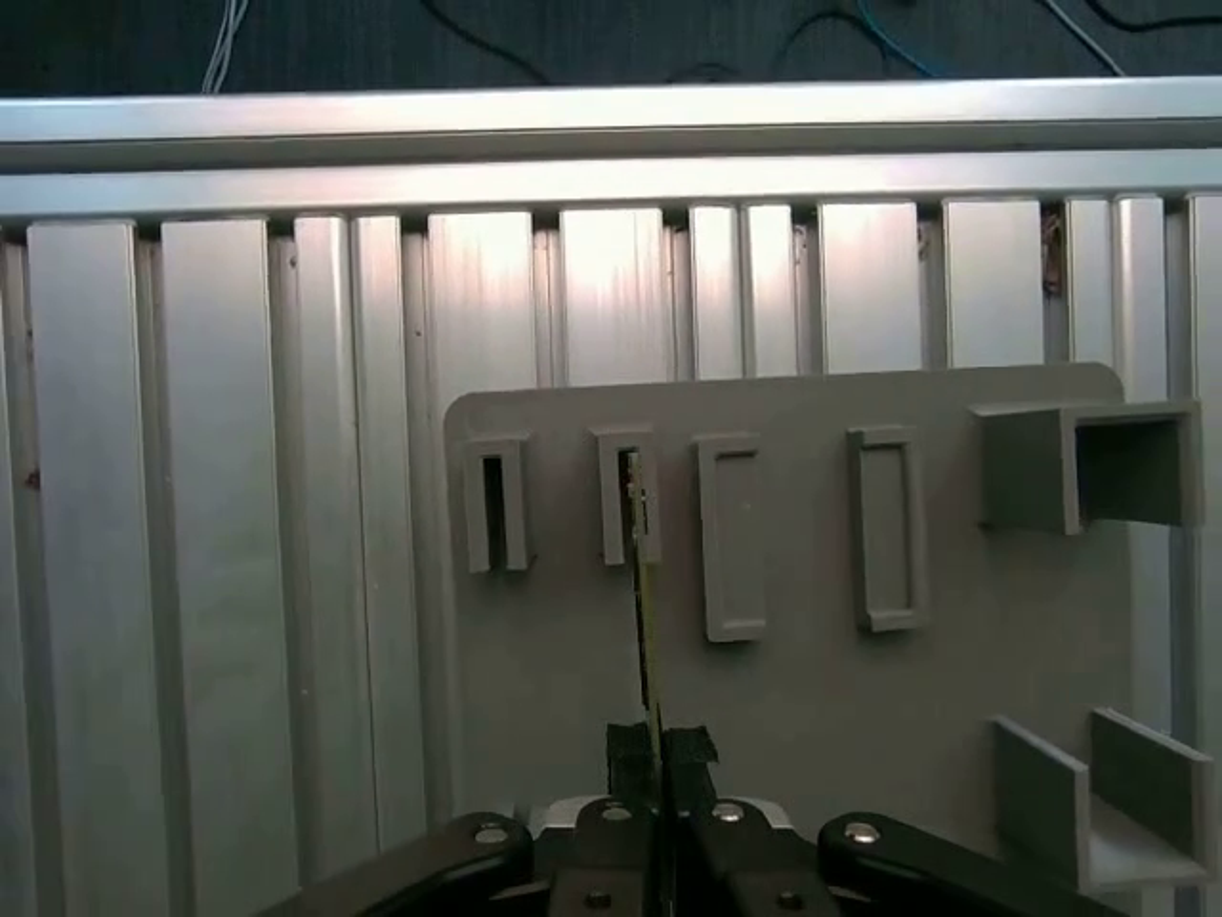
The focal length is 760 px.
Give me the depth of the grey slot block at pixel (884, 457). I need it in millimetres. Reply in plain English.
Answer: The grey slot block at pixel (884, 457) is at a depth of 218 mm.
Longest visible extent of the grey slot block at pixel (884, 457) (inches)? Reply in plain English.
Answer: The maximum extent of the grey slot block at pixel (884, 457) is roughly 2.3 in.
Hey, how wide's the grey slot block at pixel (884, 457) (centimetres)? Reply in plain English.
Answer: The grey slot block at pixel (884, 457) is approximately 2.0 cm in width.
